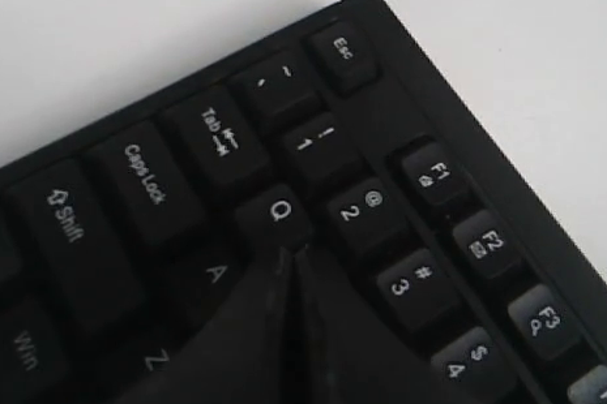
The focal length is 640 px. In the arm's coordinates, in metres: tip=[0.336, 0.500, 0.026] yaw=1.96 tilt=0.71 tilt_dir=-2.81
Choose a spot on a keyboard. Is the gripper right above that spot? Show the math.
Keyboard: pixel (127, 187)
Where the gripper would land: (279, 339)
Error right in the picture ≈ -0.035 m
Error up in the picture ≈ 0.030 m
Picture right, in the arm's axes = (cos(yaw), sin(yaw)) = (cos(1.96), sin(1.96)) = (-0.379, 0.925)
Picture up, in the arm's axes = (-sin(yaw), cos(yaw)) = (-0.925, -0.379)
Move = error right × picture right + error up × picture up = -0.035 × (-0.379, 0.925) + 0.030 × (-0.925, -0.379) = (-0.014, -0.044) m
New position = tip + move = (0.336, 0.500) + (-0.014, -0.044) = (0.322, 0.456) m
Length of the move = √((-0.014)² + (-0.044)²) = 0.046 m
Lined up (within 0.02 m)? 0.046 ≥ 0.02, so no
